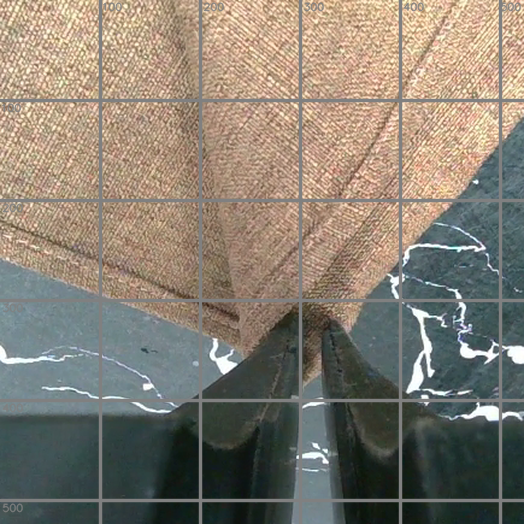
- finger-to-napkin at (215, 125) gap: 0.060 metres.
